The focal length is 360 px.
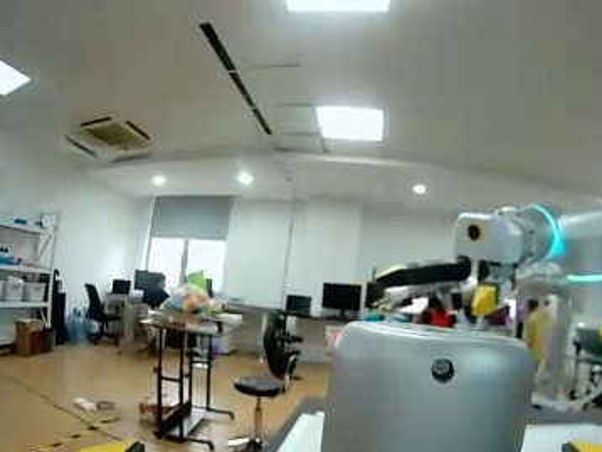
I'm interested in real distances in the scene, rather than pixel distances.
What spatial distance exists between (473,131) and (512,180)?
1169 mm

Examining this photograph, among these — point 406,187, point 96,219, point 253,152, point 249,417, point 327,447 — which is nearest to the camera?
point 327,447

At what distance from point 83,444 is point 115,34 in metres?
2.65

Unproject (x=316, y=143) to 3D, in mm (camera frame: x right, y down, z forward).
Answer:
(157, -924, 3915)

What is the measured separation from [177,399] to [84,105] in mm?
2931

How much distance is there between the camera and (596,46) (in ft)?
4.77

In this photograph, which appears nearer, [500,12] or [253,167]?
[500,12]

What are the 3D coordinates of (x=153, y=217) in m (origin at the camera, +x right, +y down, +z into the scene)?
(-2.533, -0.230, 5.790)

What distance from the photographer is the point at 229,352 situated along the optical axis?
5.17m

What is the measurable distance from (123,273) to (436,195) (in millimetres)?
5104

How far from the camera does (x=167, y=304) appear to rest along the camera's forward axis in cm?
206.5

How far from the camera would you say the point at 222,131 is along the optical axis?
148.95 inches

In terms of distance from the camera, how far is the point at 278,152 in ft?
13.51

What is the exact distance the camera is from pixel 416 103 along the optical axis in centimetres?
278.9

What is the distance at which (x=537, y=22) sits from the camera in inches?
59.92

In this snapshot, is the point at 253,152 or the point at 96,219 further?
the point at 96,219

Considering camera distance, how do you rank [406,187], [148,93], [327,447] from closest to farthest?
[327,447] → [148,93] → [406,187]

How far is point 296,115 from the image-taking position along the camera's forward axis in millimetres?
3311

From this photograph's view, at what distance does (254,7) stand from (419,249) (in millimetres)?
4081

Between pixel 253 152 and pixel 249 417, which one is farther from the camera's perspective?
pixel 253 152

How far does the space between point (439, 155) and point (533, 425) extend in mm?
3590

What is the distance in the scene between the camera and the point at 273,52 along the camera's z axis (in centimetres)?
238.5

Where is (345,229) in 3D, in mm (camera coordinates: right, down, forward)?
(652, 47, 5234)
